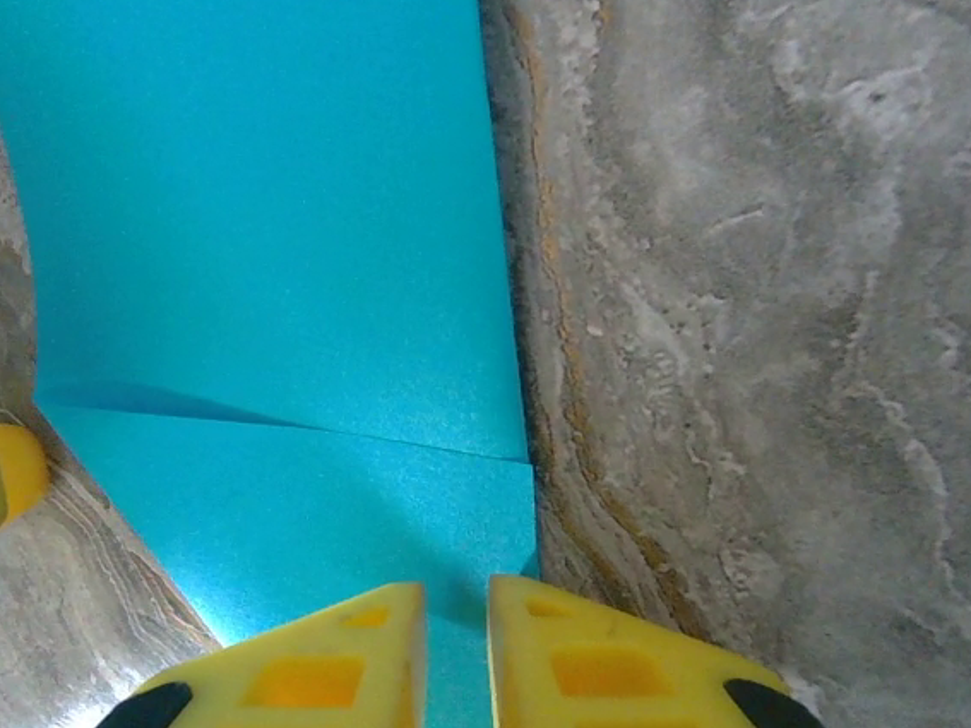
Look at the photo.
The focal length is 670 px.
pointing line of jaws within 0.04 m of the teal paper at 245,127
Nope
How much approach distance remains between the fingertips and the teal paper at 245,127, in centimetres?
About 3.5 cm
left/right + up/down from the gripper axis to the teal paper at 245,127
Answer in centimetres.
3.1 cm to the left; 6.1 cm up
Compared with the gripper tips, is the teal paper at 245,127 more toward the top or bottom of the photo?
Top
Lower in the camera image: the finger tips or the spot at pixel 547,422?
The finger tips
